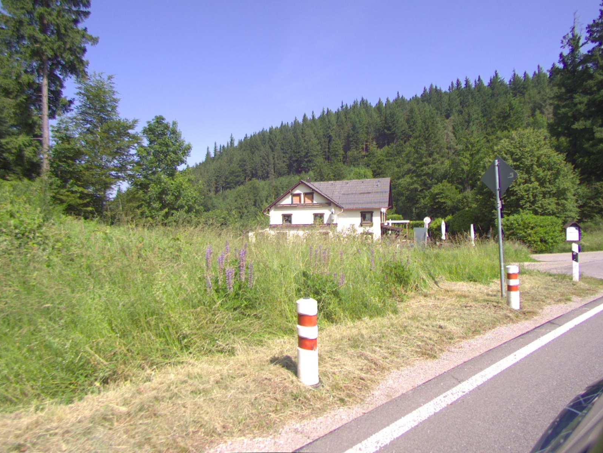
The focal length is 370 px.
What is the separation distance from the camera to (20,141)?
2205cm

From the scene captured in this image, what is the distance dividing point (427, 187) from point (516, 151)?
32.7 metres

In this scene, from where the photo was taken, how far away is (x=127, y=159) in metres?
27.2

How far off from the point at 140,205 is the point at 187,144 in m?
7.23

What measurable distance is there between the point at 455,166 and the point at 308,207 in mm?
39497

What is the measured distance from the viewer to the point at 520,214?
1447 inches

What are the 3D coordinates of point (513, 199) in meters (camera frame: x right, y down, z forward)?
(21.69, -2.74, 40.12)

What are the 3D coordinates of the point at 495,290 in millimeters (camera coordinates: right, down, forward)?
(4040, 1285, 8149)

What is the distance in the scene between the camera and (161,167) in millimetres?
32996

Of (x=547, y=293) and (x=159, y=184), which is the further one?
(x=159, y=184)

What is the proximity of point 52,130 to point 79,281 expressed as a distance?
2368 cm

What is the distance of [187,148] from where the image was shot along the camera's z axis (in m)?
35.4

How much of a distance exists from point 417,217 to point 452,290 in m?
67.7

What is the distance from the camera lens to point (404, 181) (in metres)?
78.3

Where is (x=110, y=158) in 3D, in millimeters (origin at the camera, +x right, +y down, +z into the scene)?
(-13079, -4458, 24735)

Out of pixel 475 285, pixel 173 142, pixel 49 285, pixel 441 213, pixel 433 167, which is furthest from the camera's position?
pixel 433 167

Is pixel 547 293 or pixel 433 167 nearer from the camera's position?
pixel 547 293

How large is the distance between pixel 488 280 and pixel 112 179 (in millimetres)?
24001

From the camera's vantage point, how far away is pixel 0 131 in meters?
29.4

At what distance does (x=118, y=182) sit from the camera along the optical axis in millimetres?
25505

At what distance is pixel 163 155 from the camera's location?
33.6 metres

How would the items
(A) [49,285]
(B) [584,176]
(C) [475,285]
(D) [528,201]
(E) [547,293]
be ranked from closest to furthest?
(A) [49,285], (E) [547,293], (C) [475,285], (D) [528,201], (B) [584,176]

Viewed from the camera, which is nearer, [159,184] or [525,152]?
[159,184]
